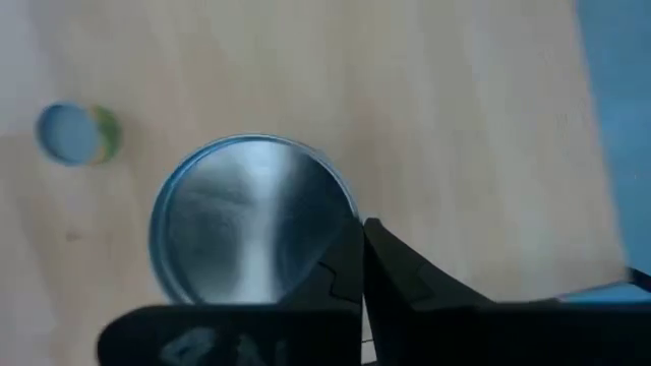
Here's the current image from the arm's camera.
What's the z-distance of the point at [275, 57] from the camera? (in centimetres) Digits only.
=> 33.2
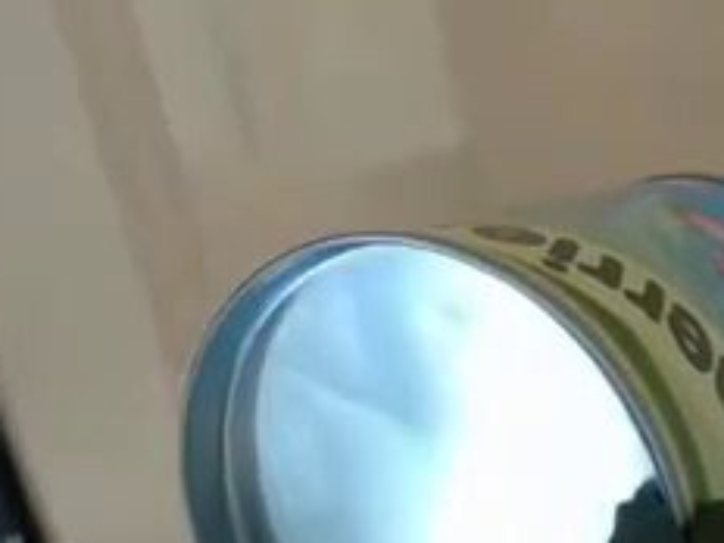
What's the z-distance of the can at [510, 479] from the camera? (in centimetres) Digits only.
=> 12.5
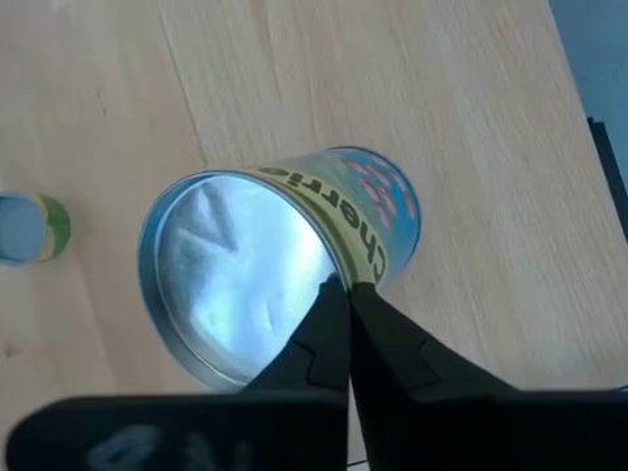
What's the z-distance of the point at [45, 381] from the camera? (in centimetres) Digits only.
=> 39.0
